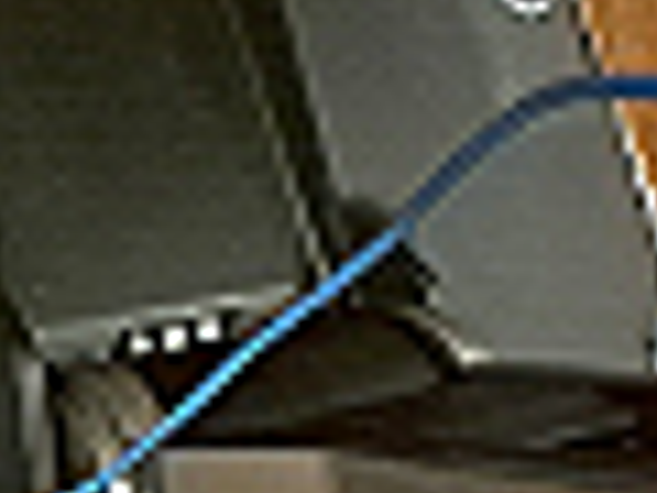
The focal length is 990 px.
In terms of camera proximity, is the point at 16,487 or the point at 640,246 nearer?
the point at 16,487

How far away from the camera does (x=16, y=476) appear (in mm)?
382

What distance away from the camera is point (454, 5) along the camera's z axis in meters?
0.609

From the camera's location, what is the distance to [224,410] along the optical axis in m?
0.365

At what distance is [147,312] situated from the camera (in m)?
0.477

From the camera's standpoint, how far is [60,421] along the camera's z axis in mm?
375

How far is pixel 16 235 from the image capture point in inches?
17.89

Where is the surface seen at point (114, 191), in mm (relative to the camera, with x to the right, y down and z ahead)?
(-107, -27, 489)

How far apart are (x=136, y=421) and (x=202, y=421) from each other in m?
0.026

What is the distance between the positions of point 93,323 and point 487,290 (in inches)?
8.90

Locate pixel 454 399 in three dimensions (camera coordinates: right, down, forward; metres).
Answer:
(0.041, 0.053, 0.364)

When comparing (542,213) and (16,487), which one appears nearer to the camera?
(16,487)

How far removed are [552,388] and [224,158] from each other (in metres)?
0.239

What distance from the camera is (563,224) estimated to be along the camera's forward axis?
0.618 meters

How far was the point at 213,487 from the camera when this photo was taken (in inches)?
12.57

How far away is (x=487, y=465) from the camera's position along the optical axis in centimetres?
24.5

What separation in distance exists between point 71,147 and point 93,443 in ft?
0.585

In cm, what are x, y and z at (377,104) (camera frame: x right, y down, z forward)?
(2.6, -8.0, 56.2)

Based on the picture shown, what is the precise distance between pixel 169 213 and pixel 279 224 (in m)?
0.064

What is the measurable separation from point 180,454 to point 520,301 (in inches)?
11.96
